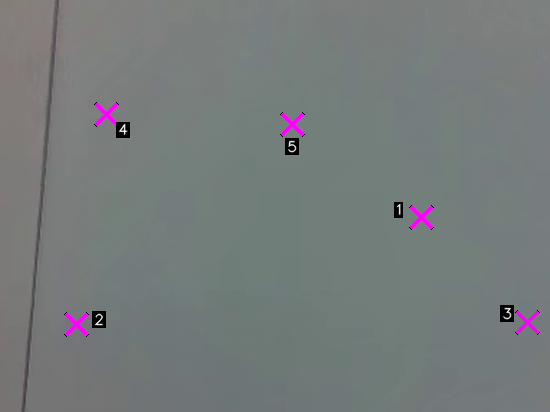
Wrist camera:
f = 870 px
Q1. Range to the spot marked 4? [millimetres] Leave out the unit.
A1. 589

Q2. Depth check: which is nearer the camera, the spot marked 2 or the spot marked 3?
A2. spot marked 3

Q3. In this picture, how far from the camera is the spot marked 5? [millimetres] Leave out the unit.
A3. 536

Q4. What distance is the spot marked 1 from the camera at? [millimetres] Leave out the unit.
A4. 501

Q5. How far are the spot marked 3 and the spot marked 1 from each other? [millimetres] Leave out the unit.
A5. 82

